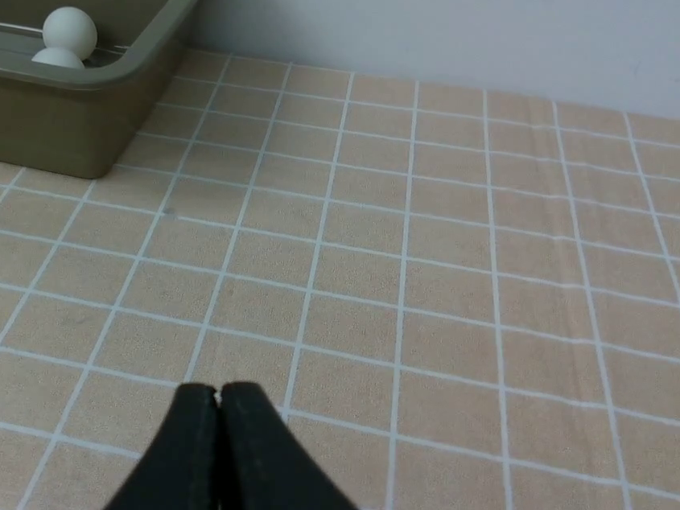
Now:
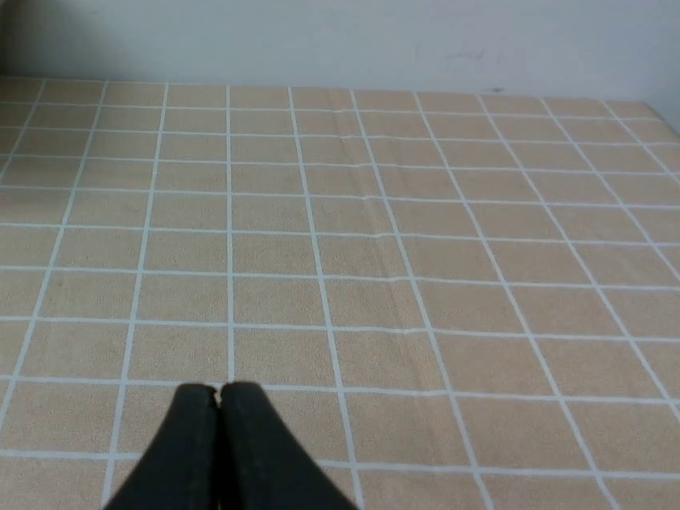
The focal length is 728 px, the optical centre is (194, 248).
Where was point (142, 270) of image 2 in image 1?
[311, 289]
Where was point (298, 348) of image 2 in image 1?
[465, 405]
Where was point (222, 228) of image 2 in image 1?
[397, 253]
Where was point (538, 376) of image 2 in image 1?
out of view
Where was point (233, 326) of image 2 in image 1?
[400, 368]
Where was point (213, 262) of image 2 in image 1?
[384, 291]
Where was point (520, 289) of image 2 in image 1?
out of view
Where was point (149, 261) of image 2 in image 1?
[319, 280]
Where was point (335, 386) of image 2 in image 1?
[501, 455]
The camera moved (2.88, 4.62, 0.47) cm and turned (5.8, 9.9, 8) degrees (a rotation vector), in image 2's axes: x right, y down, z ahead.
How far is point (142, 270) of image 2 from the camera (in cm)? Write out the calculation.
In image 1: (311, 289)
Lens distortion: small
Without the rotation = (311, 289) rotated by (-5.8, -9.9, -8) degrees = (195, 355)
Disparity in y = 355 - 270 = 85 px
Pixels from centre = 355 - 248 = 107 px
Depth = (focal length * move down - pixels from centre * move ahead) / disparity = (728 * 4.62 - 107 * 0.47) / 85 = (3363.36 - 50.29) / 85 = 3313.07 / 85 = 39.0 cm
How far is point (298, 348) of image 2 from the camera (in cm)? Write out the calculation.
In image 1: (465, 405)
Lens distortion: small
Without the rotation = (465, 405) rotated by (-5.8, -9.9, -8) degrees = (358, 444)
Disparity in y = 444 - 348 = 96 px
Pixels from centre = 444 - 248 = 196 px
Depth = (focal length * move down - pixels from centre * move ahead) / disparity = (728 * 4.62 - 196 * 0.47) / 96 = (3363.36 - 92.12) / 96 = 3271.24 / 96 = 34.1 cm
